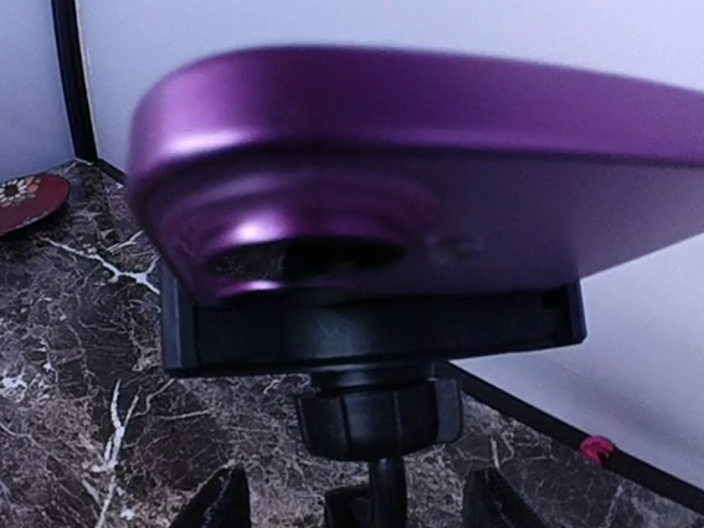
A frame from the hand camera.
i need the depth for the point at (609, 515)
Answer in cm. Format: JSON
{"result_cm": 26.3}
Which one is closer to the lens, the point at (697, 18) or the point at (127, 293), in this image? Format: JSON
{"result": "point at (697, 18)"}
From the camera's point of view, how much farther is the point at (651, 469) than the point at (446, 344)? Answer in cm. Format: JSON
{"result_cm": 21.2}
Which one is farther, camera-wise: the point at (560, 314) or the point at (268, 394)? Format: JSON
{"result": "point at (268, 394)"}
